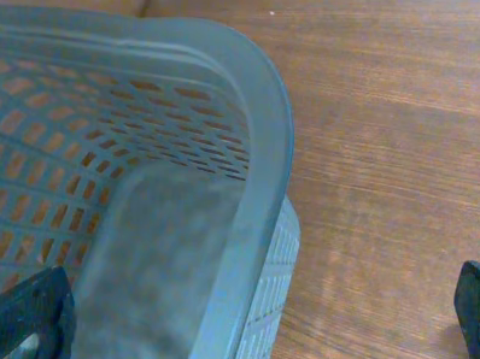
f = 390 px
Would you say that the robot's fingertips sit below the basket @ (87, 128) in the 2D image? Yes.
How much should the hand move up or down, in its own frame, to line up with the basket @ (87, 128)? Down by 7.8 centimeters.
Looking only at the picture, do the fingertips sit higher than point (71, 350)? Yes.
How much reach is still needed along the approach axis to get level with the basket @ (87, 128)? 28.0 centimeters.
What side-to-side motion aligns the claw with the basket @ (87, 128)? Left by 17.6 centimeters.
